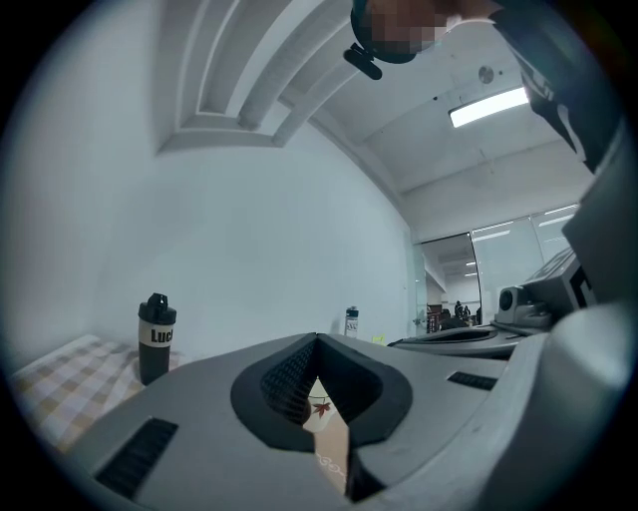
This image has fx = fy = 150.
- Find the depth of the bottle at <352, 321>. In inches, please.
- 31.1 inches.
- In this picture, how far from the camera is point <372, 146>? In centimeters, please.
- 200.9 centimeters.
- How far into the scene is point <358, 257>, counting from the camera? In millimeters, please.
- 1104 millimeters.
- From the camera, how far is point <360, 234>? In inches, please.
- 46.5 inches.
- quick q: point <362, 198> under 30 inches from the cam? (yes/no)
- No.
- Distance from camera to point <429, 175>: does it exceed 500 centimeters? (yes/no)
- No.
